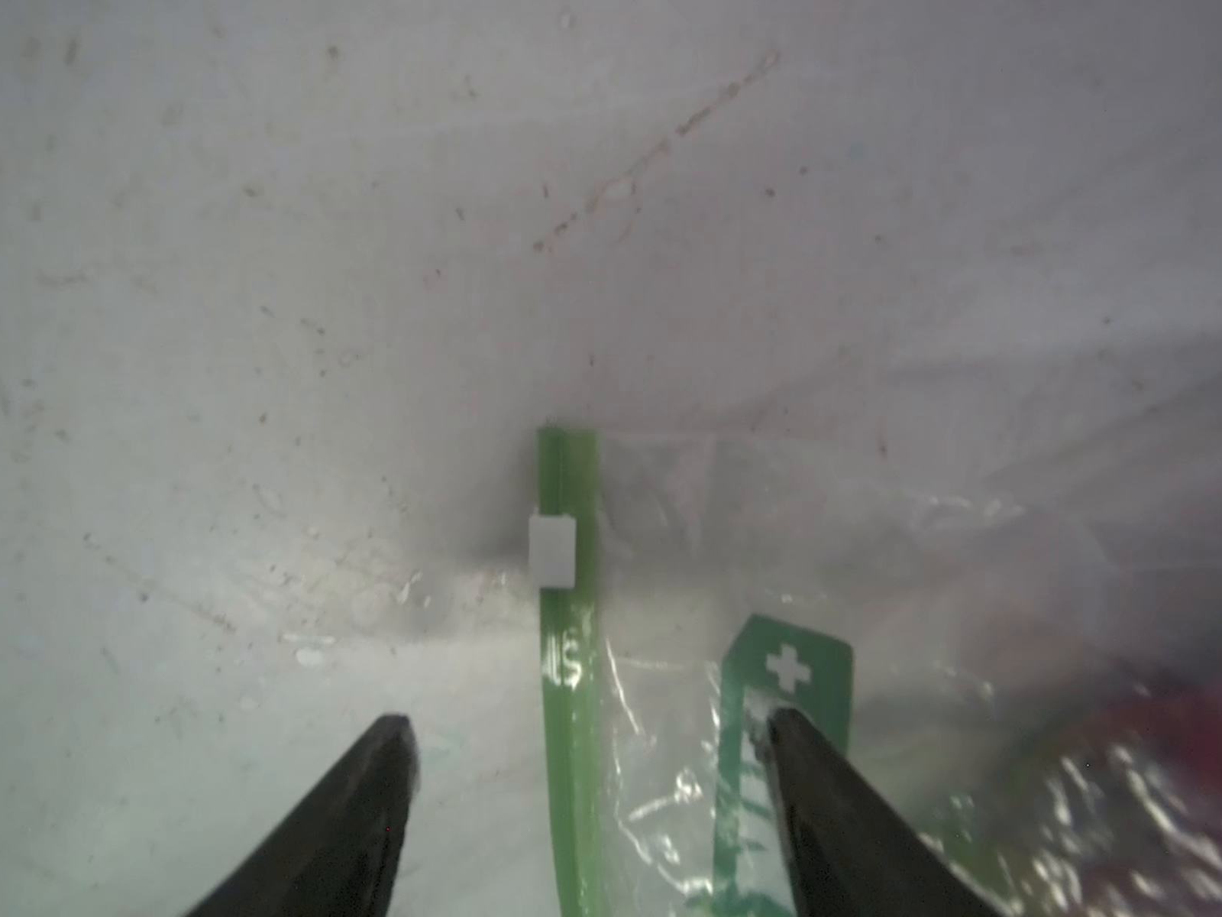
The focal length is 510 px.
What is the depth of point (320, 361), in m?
0.10
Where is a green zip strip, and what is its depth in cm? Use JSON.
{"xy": [569, 762], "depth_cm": 13.1}
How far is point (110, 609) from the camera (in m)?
0.11
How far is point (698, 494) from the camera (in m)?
0.12
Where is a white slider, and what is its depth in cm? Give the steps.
Location: (554, 552)
Edges: (551, 589), (552, 515)
Apparent size = √((552 − 551)² + (589 − 515)²) = 74 px
True size ≈ 1.7 cm
Depth = focal length × true size ÷ apparent size = 510 × 1.7 ÷ 74 = 11.7 cm
